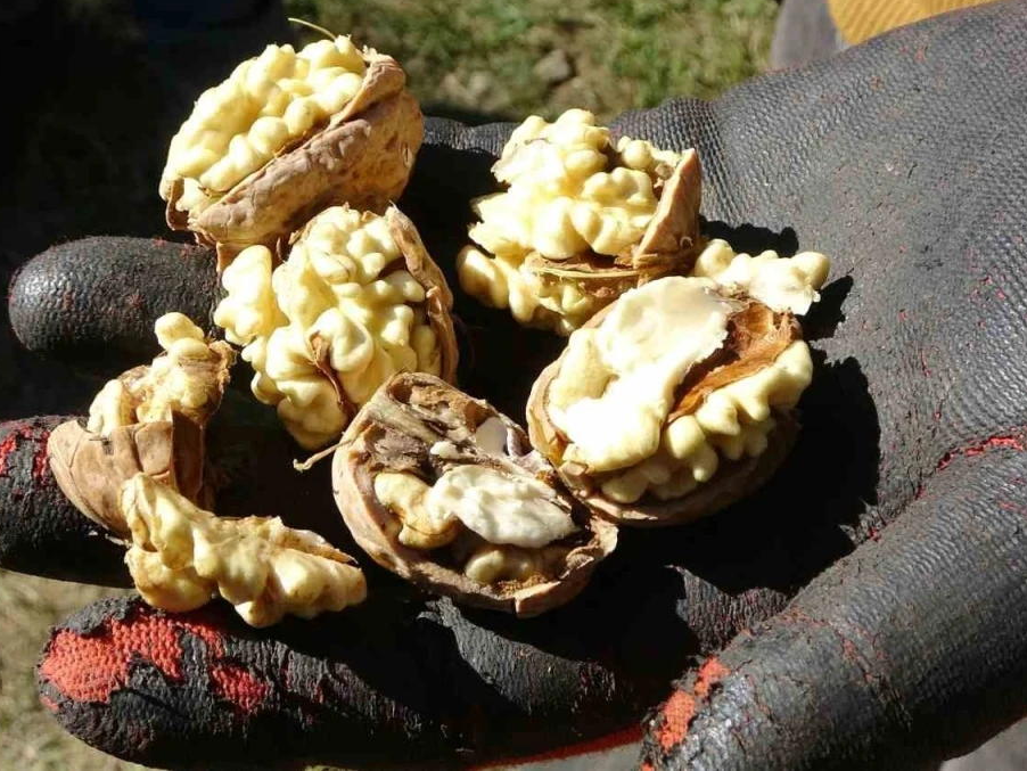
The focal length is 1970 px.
the surface at 785,105 depth estimate:
34.4 centimetres.
the walnut shell at 409,449 depth estimate:
29.5 centimetres.
the surface at 514,551 depth estimate:
28.9 centimetres.
measured depth of the surface at 652,439:
29.0 centimetres.
sensor-to-surface at 589,220 distance:
31.5 centimetres.
